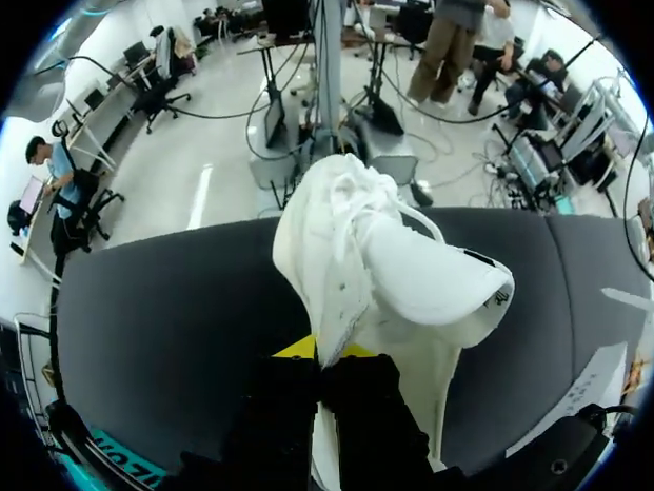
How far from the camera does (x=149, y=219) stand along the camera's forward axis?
1.236 meters

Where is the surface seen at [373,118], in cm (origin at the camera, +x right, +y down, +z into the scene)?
(23.4, -64.4, 98.0)

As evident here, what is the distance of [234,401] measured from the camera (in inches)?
7.70

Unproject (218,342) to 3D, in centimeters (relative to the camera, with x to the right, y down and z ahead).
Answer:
(-13.0, 11.6, 22.5)

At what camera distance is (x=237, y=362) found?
21.6 centimetres

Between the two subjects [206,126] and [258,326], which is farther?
[206,126]

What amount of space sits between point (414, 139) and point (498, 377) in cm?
158.6

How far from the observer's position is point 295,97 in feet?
5.223

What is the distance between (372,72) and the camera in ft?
3.148

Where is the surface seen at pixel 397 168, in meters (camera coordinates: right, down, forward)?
(0.326, -0.360, 0.952)

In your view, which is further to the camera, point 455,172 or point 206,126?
point 206,126

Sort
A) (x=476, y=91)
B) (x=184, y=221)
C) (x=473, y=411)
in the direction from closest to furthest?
1. (x=473, y=411)
2. (x=184, y=221)
3. (x=476, y=91)

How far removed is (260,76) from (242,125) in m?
1.046

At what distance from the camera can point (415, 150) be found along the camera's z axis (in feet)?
4.428

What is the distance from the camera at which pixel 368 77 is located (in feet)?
5.868

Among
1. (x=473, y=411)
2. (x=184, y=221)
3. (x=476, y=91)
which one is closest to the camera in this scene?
(x=473, y=411)

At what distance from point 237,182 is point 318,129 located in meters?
0.664

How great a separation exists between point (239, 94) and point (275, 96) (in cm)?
138.8

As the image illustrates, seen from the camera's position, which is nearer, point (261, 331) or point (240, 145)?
point (261, 331)

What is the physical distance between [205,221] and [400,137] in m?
1.169

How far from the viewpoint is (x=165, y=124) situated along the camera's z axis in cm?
174.1

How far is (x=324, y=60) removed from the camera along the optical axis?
0.550m

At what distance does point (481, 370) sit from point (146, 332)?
462 mm
